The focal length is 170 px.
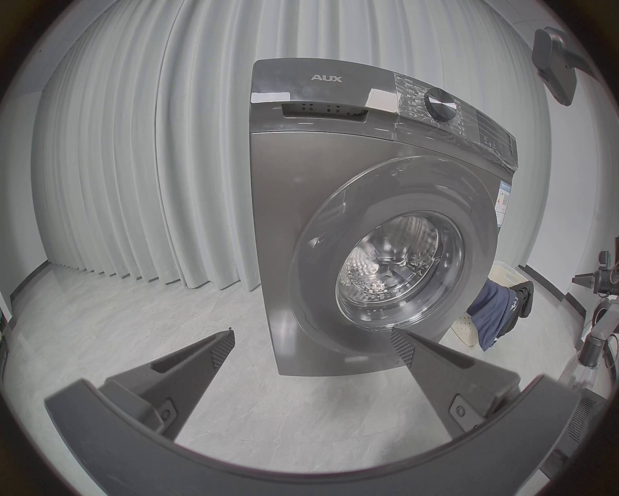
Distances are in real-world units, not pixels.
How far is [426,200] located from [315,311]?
294 mm

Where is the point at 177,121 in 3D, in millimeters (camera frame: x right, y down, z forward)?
(-631, -606, 552)

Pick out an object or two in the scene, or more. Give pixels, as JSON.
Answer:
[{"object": "curved dark grey bracket", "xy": [310, 486]}]

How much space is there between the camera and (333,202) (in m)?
0.225

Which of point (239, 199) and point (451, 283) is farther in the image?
point (239, 199)

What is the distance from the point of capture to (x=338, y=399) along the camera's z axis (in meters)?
0.450

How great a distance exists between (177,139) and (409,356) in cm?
104.5

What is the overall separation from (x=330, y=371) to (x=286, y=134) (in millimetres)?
672

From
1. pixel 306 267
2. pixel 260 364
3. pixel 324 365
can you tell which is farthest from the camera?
pixel 260 364

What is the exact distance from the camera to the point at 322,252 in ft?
0.883

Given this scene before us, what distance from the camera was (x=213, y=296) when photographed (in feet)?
2.905

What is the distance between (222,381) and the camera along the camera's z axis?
473mm

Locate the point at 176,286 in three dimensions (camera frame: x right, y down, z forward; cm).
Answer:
(-87.8, 26.1, 91.5)

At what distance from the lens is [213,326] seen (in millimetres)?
699

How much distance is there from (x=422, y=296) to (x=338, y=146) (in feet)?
1.380

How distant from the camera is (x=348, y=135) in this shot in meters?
0.209

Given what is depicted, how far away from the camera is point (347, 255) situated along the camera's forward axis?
285 mm

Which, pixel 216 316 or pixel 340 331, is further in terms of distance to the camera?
pixel 216 316
